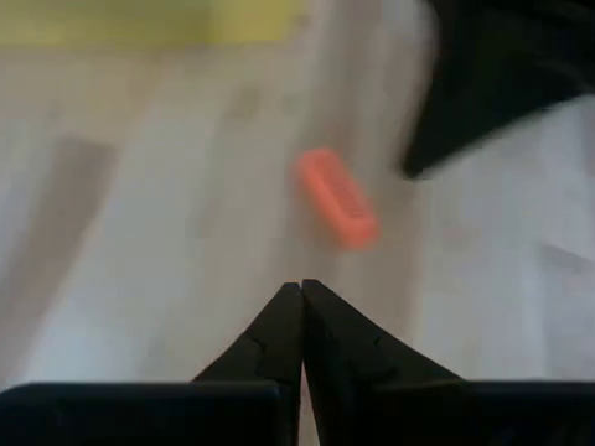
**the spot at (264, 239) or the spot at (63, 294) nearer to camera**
The spot at (63, 294)

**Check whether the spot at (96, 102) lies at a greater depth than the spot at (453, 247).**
No

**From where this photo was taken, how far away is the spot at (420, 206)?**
26.0 cm

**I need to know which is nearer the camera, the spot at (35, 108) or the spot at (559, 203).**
The spot at (35, 108)

